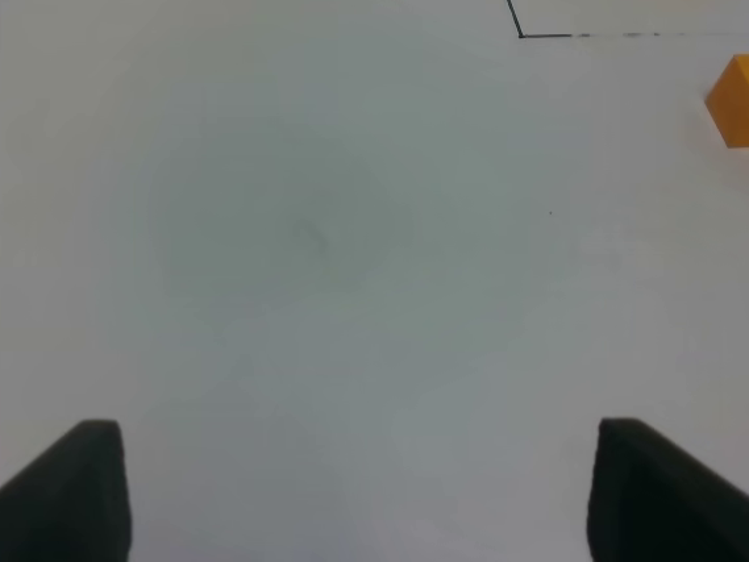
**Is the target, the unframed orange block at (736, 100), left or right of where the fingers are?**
right

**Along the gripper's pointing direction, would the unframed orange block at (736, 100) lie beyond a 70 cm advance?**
no

